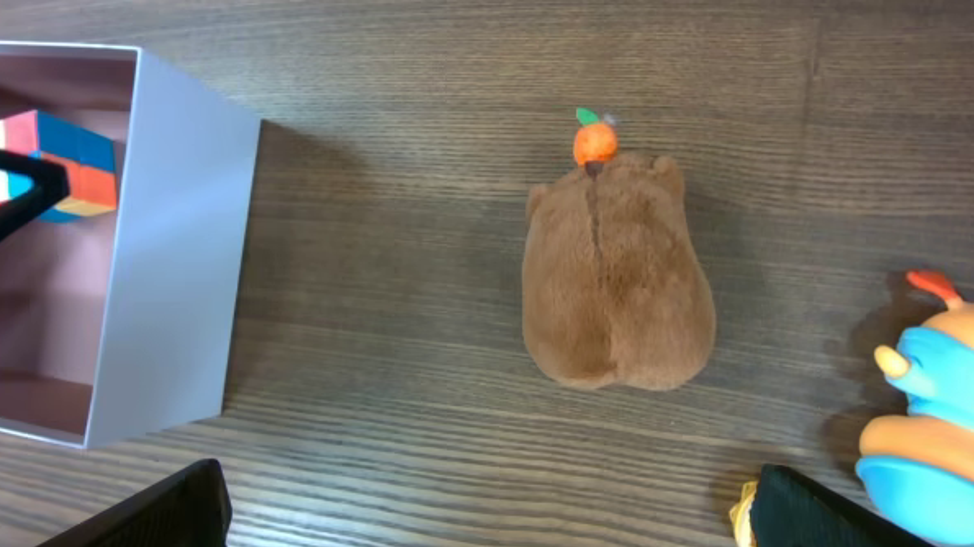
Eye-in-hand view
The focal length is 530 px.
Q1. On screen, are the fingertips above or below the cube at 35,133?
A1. below

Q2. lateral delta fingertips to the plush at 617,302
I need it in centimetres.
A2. 4.7 centimetres right

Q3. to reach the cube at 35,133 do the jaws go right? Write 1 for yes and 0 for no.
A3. 0

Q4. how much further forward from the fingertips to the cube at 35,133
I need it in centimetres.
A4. around 24.2 centimetres

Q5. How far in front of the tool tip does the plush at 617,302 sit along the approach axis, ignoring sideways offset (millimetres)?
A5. around 113 millimetres

